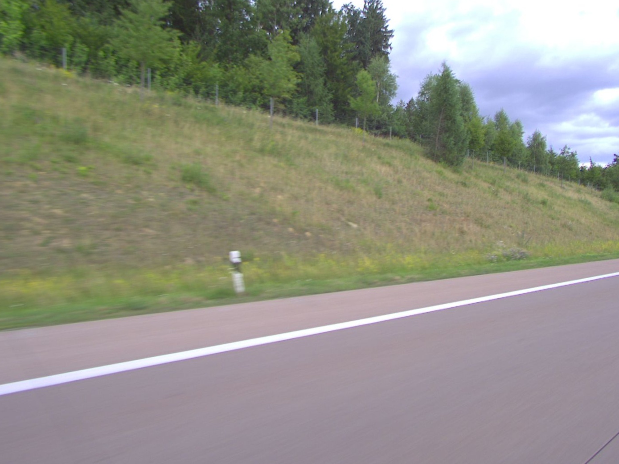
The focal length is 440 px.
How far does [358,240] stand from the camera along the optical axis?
19.1 m

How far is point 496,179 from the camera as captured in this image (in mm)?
44909

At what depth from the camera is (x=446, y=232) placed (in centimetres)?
2422

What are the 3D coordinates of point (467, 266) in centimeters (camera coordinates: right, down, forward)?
(583, 124, 1626)

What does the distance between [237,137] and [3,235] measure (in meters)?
15.7

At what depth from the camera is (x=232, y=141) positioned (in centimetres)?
2475

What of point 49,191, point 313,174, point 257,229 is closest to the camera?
point 49,191

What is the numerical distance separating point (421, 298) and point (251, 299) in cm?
367

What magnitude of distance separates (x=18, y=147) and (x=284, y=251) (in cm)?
1019

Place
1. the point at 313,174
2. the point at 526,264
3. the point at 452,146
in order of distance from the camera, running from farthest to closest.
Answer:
the point at 452,146 → the point at 313,174 → the point at 526,264

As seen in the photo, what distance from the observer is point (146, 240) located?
13.6 meters

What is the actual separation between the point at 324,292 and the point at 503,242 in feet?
65.1

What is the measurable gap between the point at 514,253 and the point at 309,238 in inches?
450

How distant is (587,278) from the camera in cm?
1386

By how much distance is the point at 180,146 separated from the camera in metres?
21.9

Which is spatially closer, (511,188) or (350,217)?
(350,217)

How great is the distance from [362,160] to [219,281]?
22.4 meters

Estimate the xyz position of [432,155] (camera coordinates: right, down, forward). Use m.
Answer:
(12.36, -7.44, 44.44)

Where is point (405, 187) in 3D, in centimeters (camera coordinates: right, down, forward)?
(653, -294, 2999)

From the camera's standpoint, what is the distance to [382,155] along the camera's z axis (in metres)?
35.7

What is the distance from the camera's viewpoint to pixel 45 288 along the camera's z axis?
9064 mm

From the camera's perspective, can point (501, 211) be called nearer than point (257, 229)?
No

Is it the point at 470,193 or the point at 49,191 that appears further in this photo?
the point at 470,193
